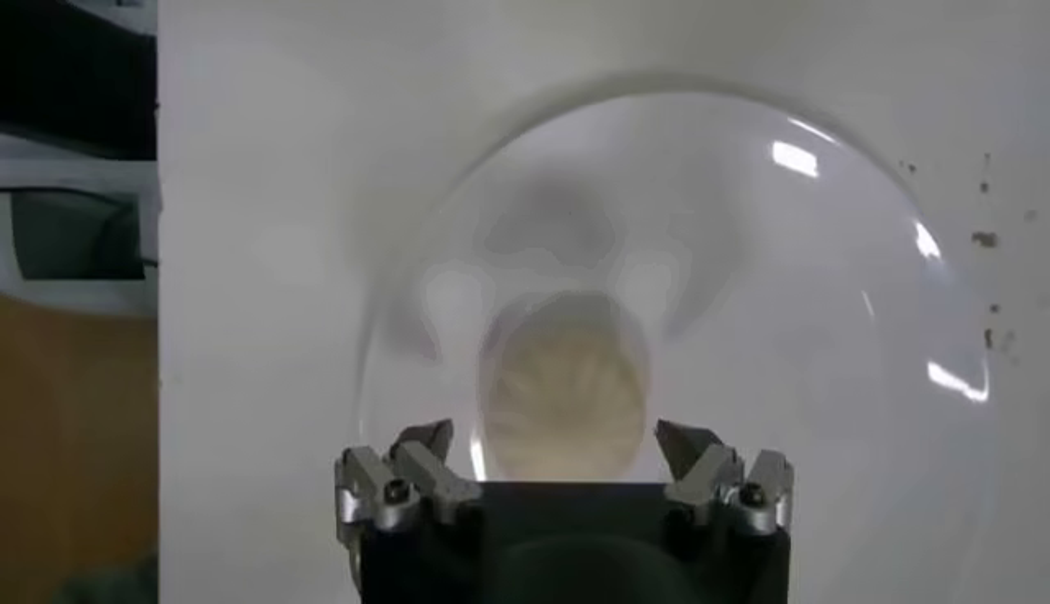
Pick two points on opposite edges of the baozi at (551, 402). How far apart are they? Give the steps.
Real size: about 7.9 cm
Opposite edges: (488, 402), (643, 402)
Size in the image = 643 - 488 = 155 px
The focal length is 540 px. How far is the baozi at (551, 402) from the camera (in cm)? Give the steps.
Depth = focal length * real size / size in the image = 540 * 7.9 / 155 = 27.5 cm
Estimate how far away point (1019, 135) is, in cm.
29.5
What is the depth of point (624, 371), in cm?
27.4
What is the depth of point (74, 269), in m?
0.742
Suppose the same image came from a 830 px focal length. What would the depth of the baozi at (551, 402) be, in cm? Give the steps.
Depth = focal length * real size / size in the image = 830 * 7.9 / 155 = 42.3 cm
